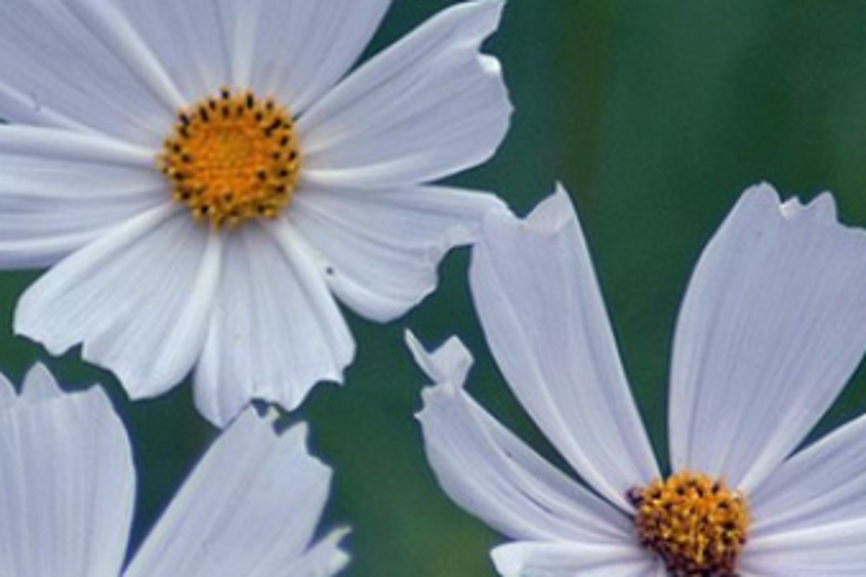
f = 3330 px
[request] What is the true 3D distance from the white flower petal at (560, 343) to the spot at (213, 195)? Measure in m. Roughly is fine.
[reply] 0.05 m
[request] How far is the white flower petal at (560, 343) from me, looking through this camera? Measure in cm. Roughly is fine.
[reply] 34 cm
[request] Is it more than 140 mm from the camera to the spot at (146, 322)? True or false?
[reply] true
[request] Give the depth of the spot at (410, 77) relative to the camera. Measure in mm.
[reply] 357 mm
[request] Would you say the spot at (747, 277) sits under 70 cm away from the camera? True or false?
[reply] true
